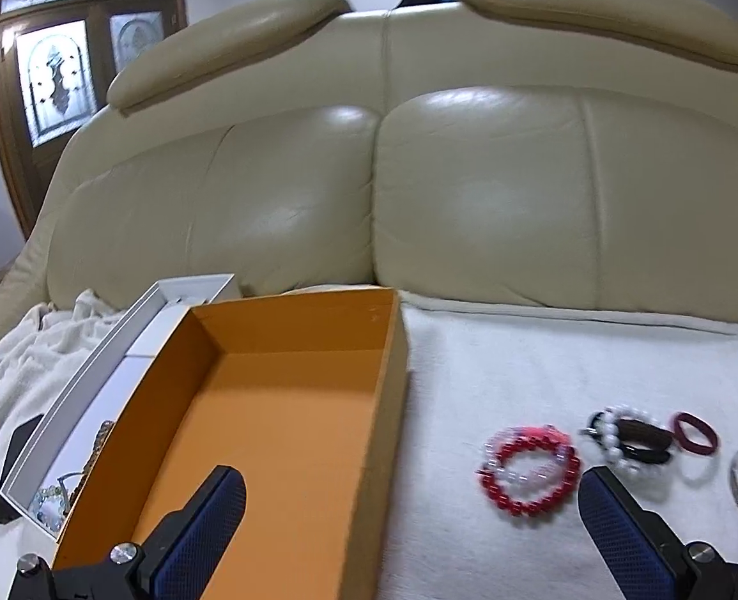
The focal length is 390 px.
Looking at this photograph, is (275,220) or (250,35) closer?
(275,220)

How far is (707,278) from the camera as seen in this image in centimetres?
30.0

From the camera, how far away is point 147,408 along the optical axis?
0.891ft

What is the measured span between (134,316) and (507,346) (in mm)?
431

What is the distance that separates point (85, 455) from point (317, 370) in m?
0.253

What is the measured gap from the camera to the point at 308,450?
0.840 ft

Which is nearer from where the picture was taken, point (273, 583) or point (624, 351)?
point (273, 583)

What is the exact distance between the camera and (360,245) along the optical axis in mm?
465

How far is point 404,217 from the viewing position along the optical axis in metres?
0.429

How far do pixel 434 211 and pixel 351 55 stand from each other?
325 mm

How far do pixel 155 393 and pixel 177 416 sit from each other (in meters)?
0.033

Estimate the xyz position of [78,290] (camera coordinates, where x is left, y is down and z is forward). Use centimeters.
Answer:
(53.0, -3.9, 57.3)

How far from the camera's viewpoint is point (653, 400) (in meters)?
0.241

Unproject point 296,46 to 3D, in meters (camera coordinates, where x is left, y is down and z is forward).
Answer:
(0.130, -0.425, 0.547)

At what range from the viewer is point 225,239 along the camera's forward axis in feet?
1.563

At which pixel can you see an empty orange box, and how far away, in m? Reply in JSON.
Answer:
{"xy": [257, 462], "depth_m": 0.256}

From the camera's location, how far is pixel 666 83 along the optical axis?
0.372m

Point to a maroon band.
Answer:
[694,432]

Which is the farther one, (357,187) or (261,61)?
(261,61)

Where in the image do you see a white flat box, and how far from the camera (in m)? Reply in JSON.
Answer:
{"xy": [89, 391], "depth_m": 0.352}
